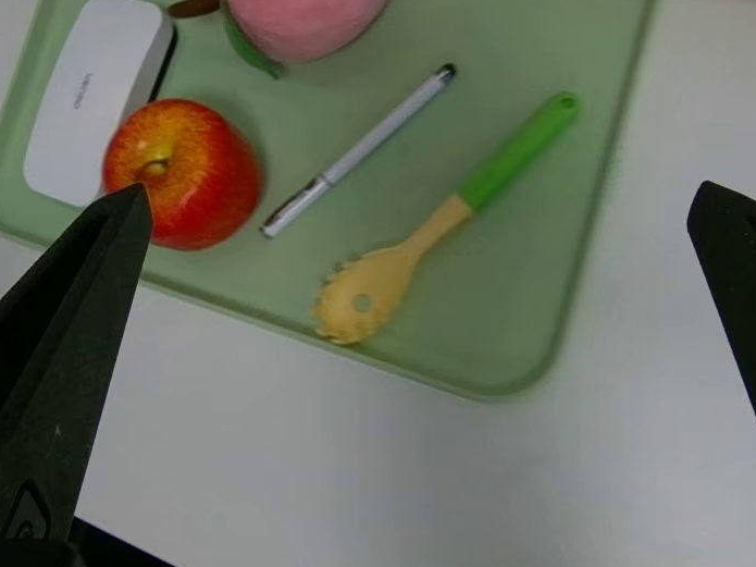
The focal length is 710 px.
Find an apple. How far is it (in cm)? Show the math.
Pixel: (183, 171)
Edges: (127, 117), (238, 229)
Size in pixels = √((238 − 127)² + (229 − 117)²) = 158 px
True size ≈ 8.1 cm
Depth = focal length × true size ÷ size in pixels = 710 × 8.1 ÷ 158 = 36.4 cm
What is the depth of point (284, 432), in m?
0.383
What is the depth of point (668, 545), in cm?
31.9
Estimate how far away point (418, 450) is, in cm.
35.9
